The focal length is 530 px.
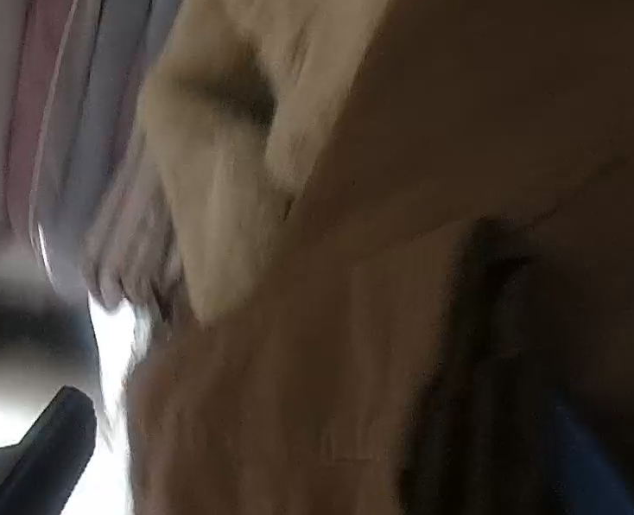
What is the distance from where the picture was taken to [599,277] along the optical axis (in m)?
0.12

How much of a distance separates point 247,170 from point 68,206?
0.37 meters

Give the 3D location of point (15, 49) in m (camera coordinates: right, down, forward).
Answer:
(-0.288, -0.198, 0.427)

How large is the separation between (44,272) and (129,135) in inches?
9.42

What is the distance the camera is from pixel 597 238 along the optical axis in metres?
0.12

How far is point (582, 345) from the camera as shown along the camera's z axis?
119 millimetres

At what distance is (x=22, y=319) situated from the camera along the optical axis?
1991 millimetres

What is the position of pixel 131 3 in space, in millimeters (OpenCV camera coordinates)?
(-169, -232, 431)

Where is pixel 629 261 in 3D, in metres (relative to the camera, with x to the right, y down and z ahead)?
(0.073, 0.001, 0.110)

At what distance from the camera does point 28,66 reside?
43.9cm

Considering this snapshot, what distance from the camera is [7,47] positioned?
420mm

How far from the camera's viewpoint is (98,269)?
623 mm

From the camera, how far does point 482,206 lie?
14.8 centimetres

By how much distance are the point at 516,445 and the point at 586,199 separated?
0.06m

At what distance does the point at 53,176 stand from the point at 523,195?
1.727 ft

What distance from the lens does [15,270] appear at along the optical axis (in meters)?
0.61

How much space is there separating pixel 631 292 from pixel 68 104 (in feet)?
1.69
